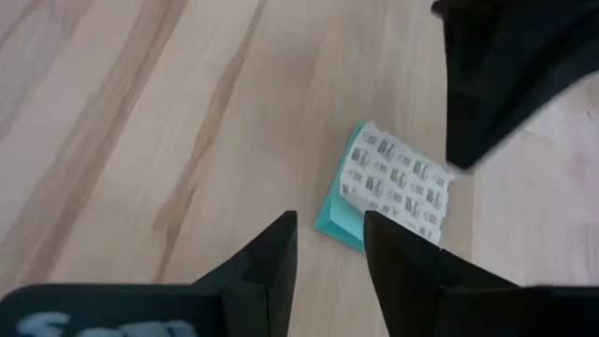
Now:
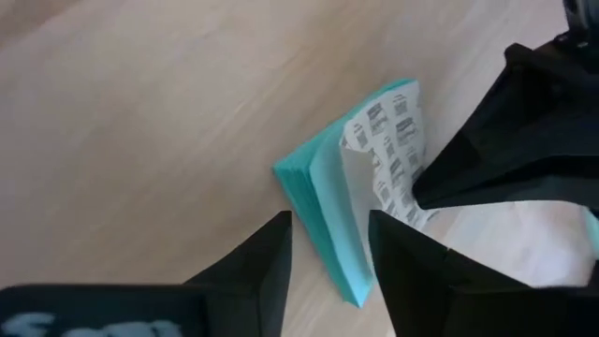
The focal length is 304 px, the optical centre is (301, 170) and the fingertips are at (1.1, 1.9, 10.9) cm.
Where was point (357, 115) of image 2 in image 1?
[345, 165]
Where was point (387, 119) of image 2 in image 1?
[367, 152]
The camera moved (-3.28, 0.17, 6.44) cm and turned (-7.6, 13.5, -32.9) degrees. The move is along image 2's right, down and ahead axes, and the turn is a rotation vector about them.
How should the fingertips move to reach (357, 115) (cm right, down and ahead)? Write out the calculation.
In image 1: (345, 165)
Lens distortion: small
Corrected for the turn = (345, 165) rotated by (7.6, -13.5, 32.9) degrees = (284, 131)
Shift in x = 284 - 357 = -73 px
Pixels from centre = 284 - 301 = -17 px
Depth = (focal length · move right - pixels from centre · move ahead) / shift = (304 · (-3.28) - (-17) · 6.44) / (-73) = (-997.12 - (-109.48)) / (-73) = -887.64 / (-73) = 12.2 cm
Right of the camera = (x - centre x) · depth / focal length = (357 - 301) · 12.2 / 304 = 2.2 cm
Down from the camera = (y - centre y) · depth / focal length = (115 - 170) · 12.2 / 304 = -2.2 cm
From the fingertips = (right, down, depth) - fingertips = (2.2, -2.2, 12.2) - (1.1, 1.9, 10.9) = (1.1, -4.1, 1.3) cm
Would closing now pinch that exact spot? no
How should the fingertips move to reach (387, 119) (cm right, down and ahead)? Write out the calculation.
In image 1: (367, 152)
Lens distortion: small
Corrected for the turn = (367, 152) rotated by (7.6, -13.5, 32.9) degrees = (309, 133)
Shift in x = 309 - 387 = -78 px
Pixels from centre = 309 - 301 = 8 px
Depth = (focal length · move right - pixels from centre · move ahead) / shift = (304 · (-3.28) - 8 · 6.44) / (-78) = (-997.12 - 51.52) / (-78) = -1048.64 / (-78) = 13.4 cm
Right of the camera = (x - centre x) · depth / focal length = (387 - 301) · 13.4 / 304 = 3.8 cm
Down from the camera = (y - centre y) · depth / focal length = (119 - 170) · 13.4 / 304 = -2.2 cm
From the fingertips = (right, down, depth) - fingertips = (3.8, -2.2, 13.4) - (1.1, 1.9, 10.9) = (2.7, -4.1, 2.5) cm
Would closing now pinch that exact spot? no
